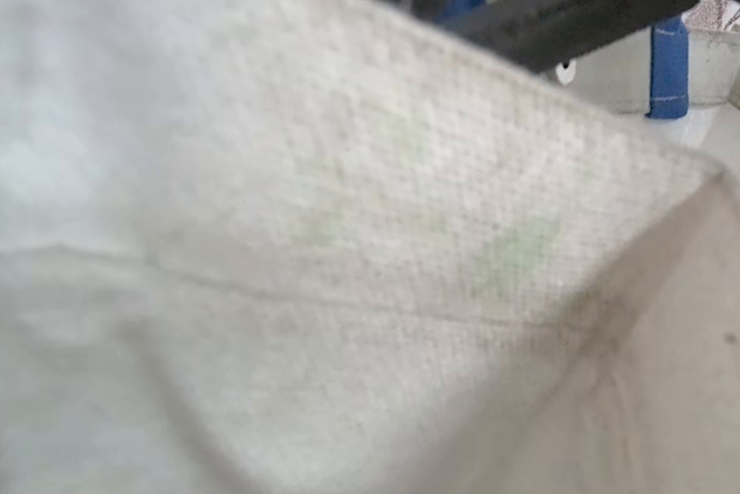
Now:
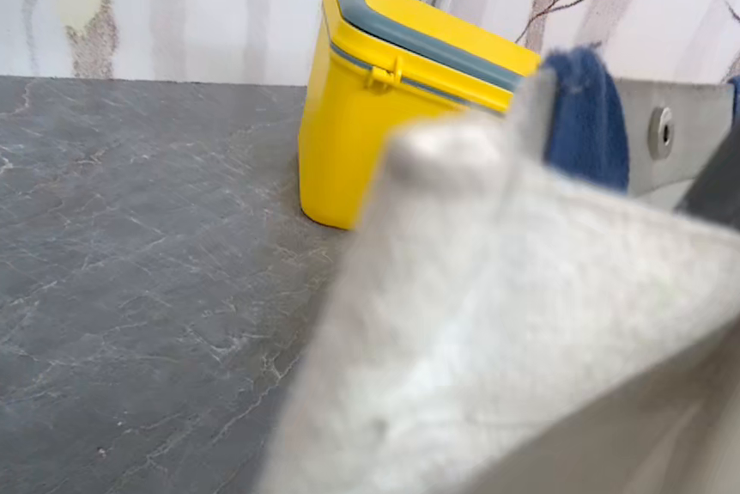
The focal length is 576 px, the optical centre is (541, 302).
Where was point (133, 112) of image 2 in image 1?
hidden
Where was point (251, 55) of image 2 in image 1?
hidden
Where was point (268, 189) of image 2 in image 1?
hidden
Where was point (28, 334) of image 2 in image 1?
out of view
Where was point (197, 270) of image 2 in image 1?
hidden
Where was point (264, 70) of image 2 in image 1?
hidden
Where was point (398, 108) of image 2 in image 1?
hidden
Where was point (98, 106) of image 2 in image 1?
hidden
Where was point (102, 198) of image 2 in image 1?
hidden
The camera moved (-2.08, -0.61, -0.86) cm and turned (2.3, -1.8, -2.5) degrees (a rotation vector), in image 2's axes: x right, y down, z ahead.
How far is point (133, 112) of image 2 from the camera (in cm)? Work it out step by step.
Match in image 1: hidden, so can't triangulate
Estimated depth ≈ 38.5 cm
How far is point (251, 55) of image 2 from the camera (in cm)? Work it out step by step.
Match in image 1: hidden, so can't triangulate
Estimated depth ≈ 54.9 cm
